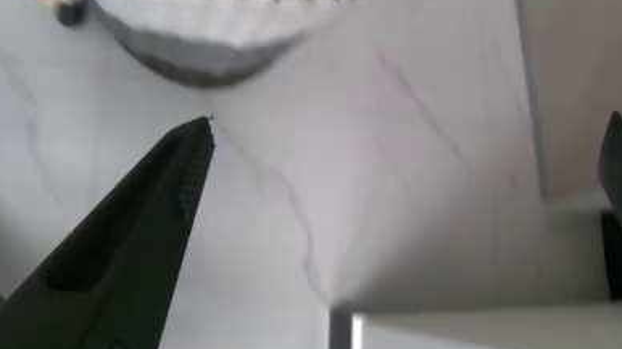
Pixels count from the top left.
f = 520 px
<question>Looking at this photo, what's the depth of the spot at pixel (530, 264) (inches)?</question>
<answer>46.6</answer>
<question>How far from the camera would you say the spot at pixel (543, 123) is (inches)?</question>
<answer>47.9</answer>
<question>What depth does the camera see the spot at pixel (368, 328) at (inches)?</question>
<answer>34.1</answer>
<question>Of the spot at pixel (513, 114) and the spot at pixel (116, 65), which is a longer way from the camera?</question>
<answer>spot at pixel (513, 114)</answer>
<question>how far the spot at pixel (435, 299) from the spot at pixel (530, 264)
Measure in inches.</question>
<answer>11.1</answer>
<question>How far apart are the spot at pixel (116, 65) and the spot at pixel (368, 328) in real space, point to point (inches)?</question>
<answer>23.8</answer>
